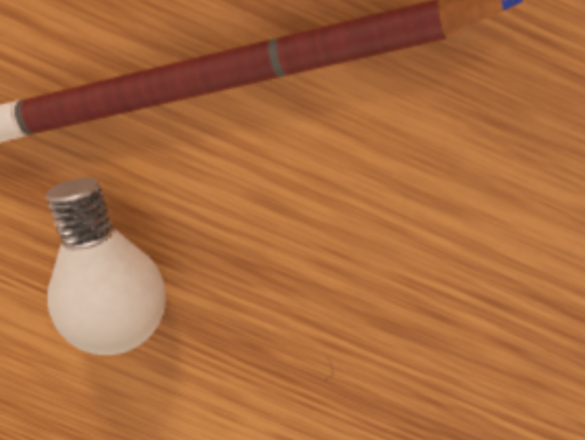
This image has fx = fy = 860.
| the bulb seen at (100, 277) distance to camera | 0.184 m |
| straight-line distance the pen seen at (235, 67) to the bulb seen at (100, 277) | 0.053 m |
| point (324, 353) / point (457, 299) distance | 0.036 m |
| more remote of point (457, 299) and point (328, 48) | point (457, 299) |
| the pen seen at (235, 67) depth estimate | 0.173 m |
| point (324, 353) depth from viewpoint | 0.208 m |
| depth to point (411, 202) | 0.186 m |
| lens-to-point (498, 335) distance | 0.197 m |
